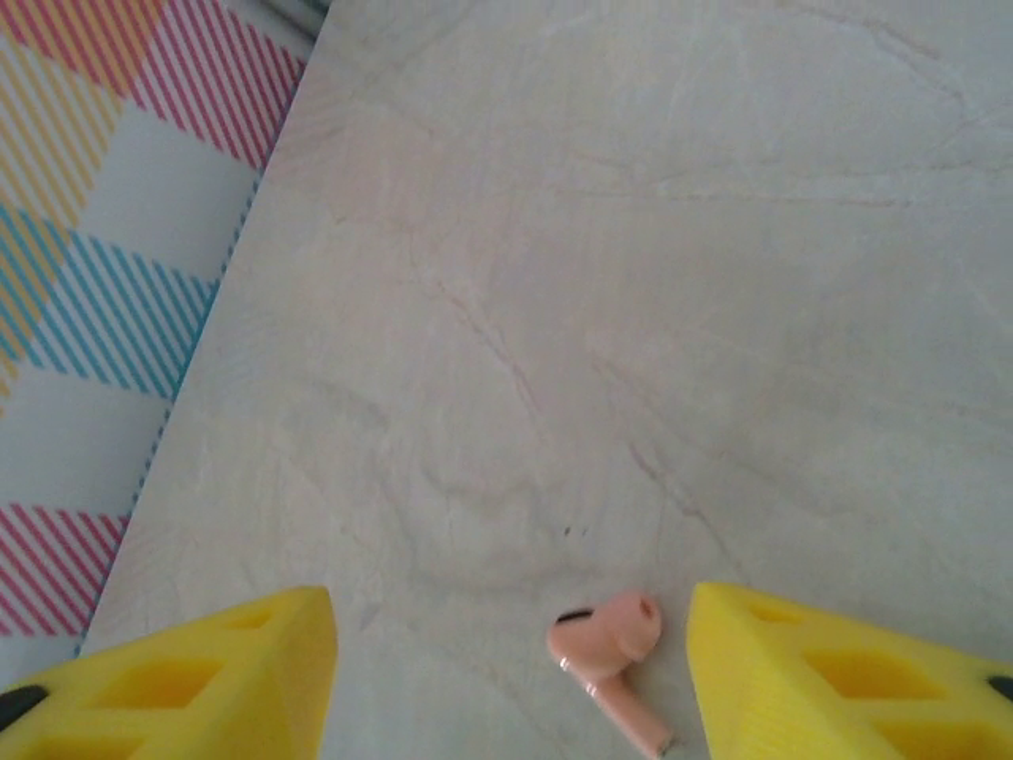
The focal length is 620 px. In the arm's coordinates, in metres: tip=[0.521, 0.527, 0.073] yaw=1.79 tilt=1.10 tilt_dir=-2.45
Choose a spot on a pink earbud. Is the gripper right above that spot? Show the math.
Pink earbud: pixel (592, 642)
Going straight down, the gripper lands at: (646, 631)
Gap right in the picture ≈ -0.010 m
Gap up in the picture ≈ -0.002 m
Picture right, in the arm's axes = (cos(yaw), sin(yaw)) = (cos(1.79), sin(1.79)) = (-0.217, 0.976)
Picture up, in the arm's axes = (-sin(yaw), cos(yaw)) = (-0.976, -0.217)
Move = gap right · picture right + gap up · picture up = -0.010 · (-0.217, 0.976) + (-0.002) · (-0.976, -0.217) = (0.004, -0.009) m
Goal = tip + move = (0.521, 0.527) + (0.004, -0.009) = (0.525, 0.518) m
Length of the move = √(0.004² + (-0.009)²) = 0.010 m
Lined up (within 0.02 m)? 0.010 < 0.02, so yes
